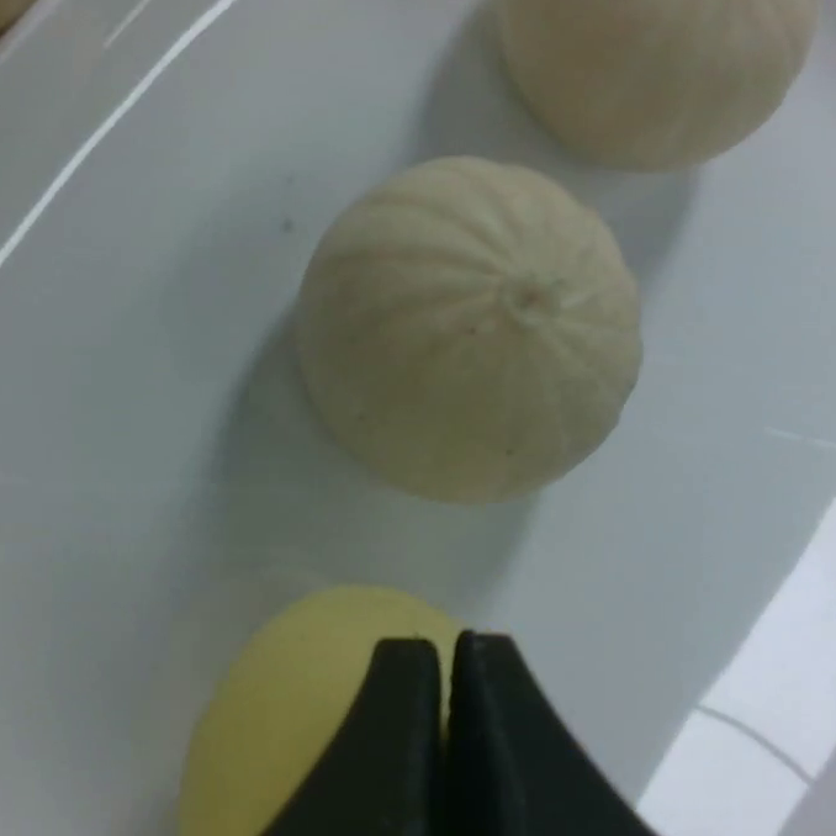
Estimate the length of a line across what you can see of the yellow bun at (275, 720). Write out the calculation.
Physical size ≈ 4.3 cm
Opposite edges: (178, 805), (415, 598)
Size in pixels = √((415 − 178)² + (805 − 598)²) = 315 px
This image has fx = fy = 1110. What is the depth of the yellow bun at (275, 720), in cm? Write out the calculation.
Distance = focal length × physical size / size in pixels = 1110 × 4.3 / 315 = 15.2 cm
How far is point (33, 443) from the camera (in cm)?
16.5
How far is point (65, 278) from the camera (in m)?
0.167
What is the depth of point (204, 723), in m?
0.160
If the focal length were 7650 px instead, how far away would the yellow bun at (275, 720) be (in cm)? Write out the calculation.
Distance = focal length × physical size / size in pixels = 7650 × 4.3 / 315 = 104.4 cm
